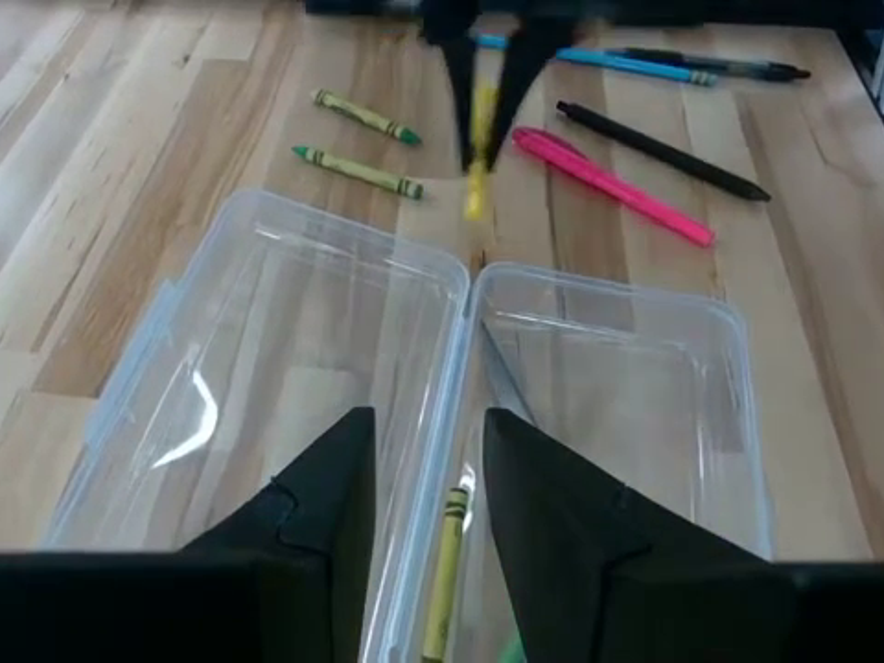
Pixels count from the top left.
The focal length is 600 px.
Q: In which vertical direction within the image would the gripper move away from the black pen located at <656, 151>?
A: Down.
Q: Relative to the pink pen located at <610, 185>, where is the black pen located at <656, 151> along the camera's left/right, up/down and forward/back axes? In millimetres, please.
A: 41 mm to the right, 29 mm up, 23 mm forward.
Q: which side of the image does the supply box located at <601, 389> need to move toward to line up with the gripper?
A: Left.
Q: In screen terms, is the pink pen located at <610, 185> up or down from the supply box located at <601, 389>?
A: Up.
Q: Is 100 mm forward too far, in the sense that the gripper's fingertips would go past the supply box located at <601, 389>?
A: No.
